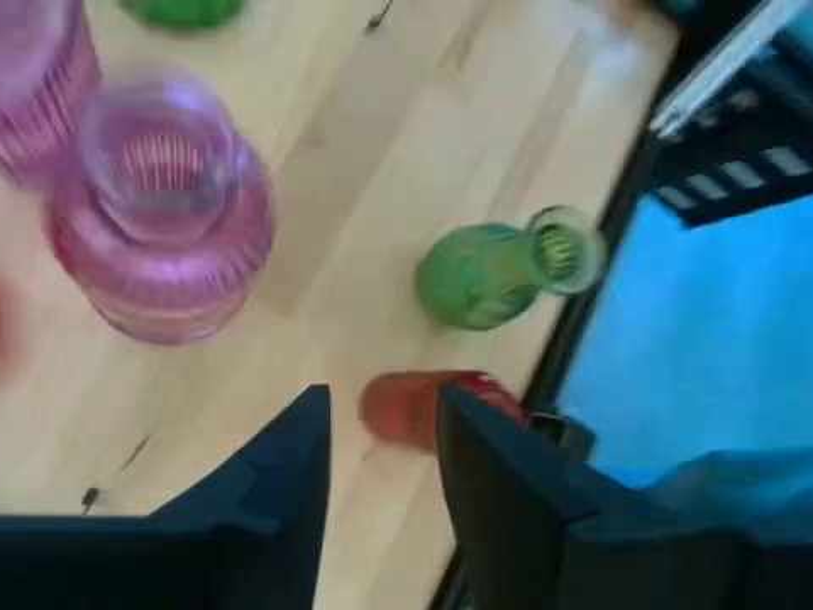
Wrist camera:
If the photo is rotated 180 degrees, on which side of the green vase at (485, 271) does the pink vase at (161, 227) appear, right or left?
right
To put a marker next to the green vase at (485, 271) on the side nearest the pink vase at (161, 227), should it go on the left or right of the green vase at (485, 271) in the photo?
left
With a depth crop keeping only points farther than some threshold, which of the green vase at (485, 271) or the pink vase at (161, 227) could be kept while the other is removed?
the green vase
